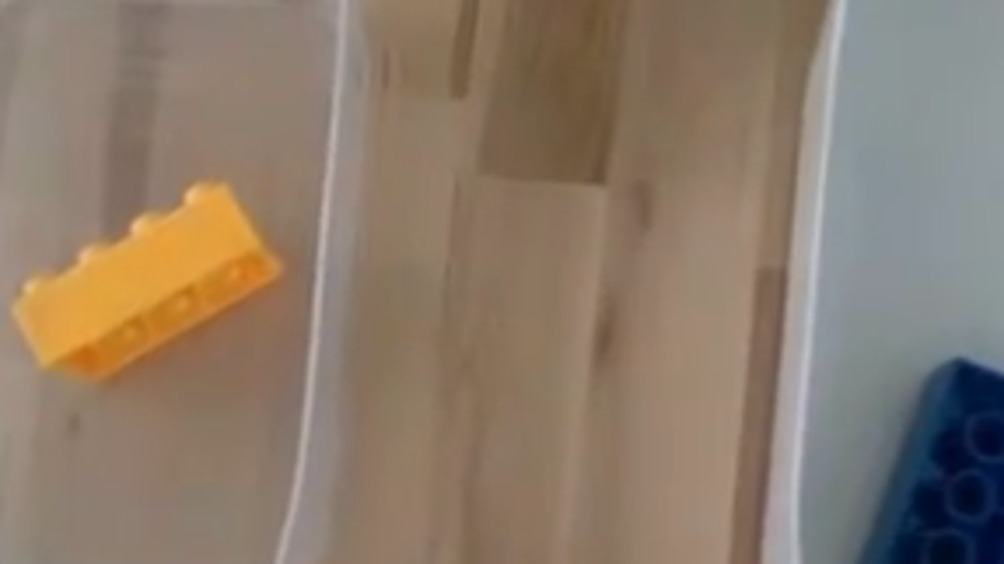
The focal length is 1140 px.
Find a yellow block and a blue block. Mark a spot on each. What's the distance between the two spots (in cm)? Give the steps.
Yellow block: pixel (141, 282), depth ≈ 29.4 cm
Blue block: pixel (960, 485), depth ≈ 29.4 cm
Difference across the image ≈ 21.9 cm
Depth difference = 29.4 − 29.4 = 0.0 cm
Total distance = √(difference across the image² + depth difference²) = √(21.9² + 0.0²) = 21.9 cm
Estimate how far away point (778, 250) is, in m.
0.324
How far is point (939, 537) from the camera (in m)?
0.290
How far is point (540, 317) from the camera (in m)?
0.324
